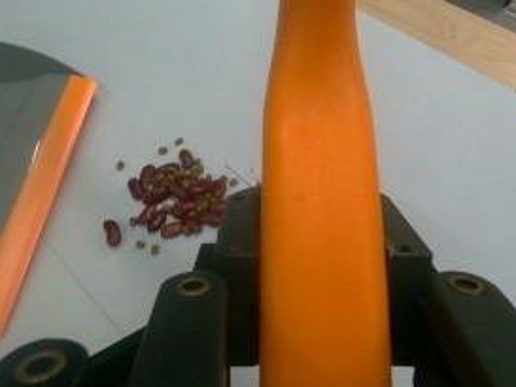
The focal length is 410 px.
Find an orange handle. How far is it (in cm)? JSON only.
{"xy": [326, 342], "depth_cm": 6.9}
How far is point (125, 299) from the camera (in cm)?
21.1
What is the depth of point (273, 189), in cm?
8.2
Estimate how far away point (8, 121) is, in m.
0.273
